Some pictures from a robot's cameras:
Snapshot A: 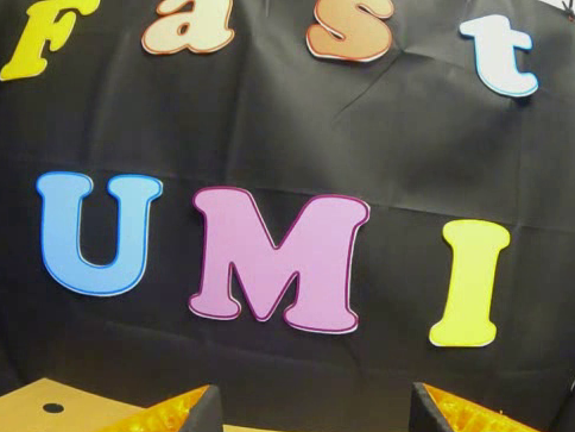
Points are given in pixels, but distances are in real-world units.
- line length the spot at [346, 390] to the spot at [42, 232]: 79 cm
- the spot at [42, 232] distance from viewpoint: 76 cm
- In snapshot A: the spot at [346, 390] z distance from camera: 72 cm
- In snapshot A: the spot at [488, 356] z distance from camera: 68 cm
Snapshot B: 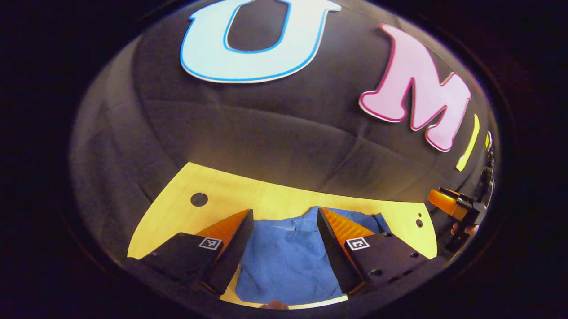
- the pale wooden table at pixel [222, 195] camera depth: 34 cm
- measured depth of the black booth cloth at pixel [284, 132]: 25 cm
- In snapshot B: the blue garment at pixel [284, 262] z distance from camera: 23 cm
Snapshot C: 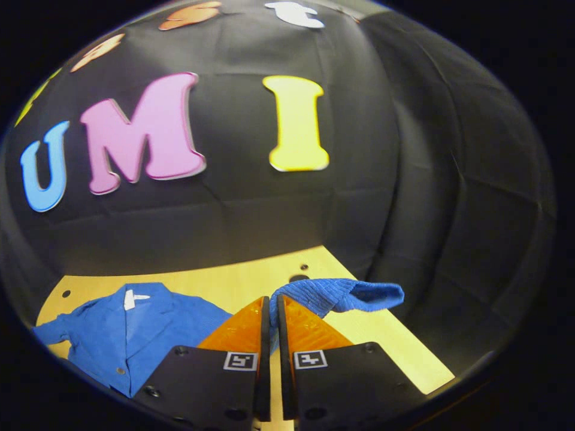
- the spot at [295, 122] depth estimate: 42 cm
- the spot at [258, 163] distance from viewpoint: 44 cm
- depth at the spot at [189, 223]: 46 cm
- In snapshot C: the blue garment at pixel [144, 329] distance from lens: 27 cm
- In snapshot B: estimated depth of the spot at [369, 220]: 30 cm
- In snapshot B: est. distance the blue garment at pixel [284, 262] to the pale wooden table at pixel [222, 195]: 24 cm
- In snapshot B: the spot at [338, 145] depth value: 25 cm
